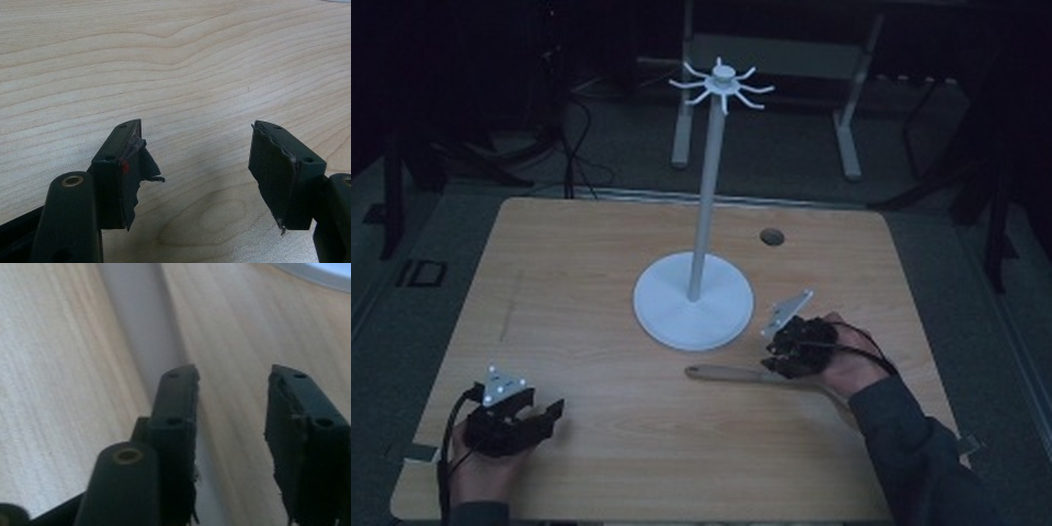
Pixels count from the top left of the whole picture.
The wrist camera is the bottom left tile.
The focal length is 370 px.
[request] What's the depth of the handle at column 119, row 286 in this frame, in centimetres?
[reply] 15.7 centimetres
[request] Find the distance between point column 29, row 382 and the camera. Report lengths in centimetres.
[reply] 15.2 centimetres
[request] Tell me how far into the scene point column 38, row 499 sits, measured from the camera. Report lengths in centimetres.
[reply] 14.7 centimetres
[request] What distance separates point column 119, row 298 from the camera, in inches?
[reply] 6.1 inches
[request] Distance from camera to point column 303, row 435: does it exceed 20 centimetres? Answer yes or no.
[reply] No
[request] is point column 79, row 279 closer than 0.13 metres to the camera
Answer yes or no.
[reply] No
